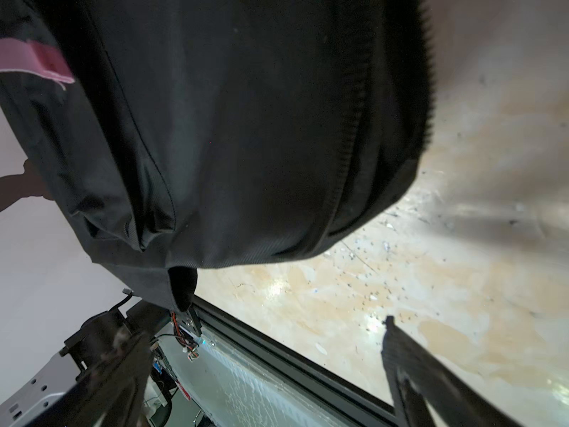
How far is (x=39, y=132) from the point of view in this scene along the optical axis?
23.3 cm

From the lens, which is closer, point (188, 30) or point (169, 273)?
point (188, 30)

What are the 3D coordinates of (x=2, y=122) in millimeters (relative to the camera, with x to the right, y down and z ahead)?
(-582, -173, 442)

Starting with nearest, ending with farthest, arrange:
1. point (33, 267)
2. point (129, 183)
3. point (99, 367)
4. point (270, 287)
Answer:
1. point (99, 367)
2. point (129, 183)
3. point (270, 287)
4. point (33, 267)

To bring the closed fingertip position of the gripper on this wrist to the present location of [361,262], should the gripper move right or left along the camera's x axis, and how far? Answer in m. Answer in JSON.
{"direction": "right", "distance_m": 0.051}

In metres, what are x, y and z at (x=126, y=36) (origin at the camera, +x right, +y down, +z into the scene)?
(-0.084, -0.087, 0.118)

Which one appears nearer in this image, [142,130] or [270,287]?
[142,130]

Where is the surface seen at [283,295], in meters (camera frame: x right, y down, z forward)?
(-0.002, 0.071, 0.224)

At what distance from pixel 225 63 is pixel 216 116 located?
0.074ft

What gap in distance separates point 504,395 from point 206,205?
18.7cm

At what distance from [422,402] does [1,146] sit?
2.449ft

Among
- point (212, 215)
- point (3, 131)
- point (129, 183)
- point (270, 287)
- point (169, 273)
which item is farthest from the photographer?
point (3, 131)

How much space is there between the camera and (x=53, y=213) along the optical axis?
20.29 inches

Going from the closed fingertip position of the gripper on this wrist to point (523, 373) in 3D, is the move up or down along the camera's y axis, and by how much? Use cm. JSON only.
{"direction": "down", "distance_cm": 2.4}

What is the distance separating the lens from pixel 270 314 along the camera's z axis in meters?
0.25

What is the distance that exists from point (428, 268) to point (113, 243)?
28.2cm

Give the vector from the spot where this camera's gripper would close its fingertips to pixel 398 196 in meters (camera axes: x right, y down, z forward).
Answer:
(0.053, -0.056, 0.015)

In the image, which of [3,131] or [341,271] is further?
[3,131]

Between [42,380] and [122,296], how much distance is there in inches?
15.04

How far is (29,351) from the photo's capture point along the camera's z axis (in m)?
0.50

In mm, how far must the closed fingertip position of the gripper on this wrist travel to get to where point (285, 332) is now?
169

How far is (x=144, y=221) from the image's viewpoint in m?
0.18

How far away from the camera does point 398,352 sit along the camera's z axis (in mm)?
83

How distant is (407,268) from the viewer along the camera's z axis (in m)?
0.14

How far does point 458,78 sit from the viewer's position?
9.4 cm

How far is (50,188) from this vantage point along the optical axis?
0.876ft

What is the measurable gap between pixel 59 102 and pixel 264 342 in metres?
0.31
